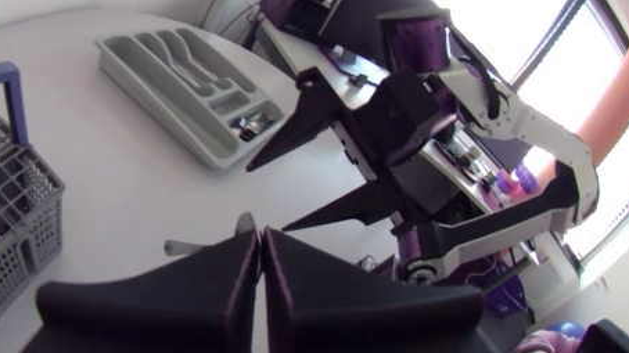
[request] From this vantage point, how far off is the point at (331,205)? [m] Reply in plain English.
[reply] From where the picture was taken, the point at (331,205) is about 0.240 m away.
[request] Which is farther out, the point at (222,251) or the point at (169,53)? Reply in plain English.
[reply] When the point at (222,251) and the point at (169,53) are compared by camera distance, the farther is the point at (169,53).
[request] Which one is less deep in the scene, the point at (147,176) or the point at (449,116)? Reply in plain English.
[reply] Of the point at (147,176) and the point at (449,116), the one in front from the camera's view is the point at (449,116).
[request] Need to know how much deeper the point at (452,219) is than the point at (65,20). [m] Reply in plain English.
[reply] Compared with the point at (65,20), the point at (452,219) is farther from the lens by 1.475 m.
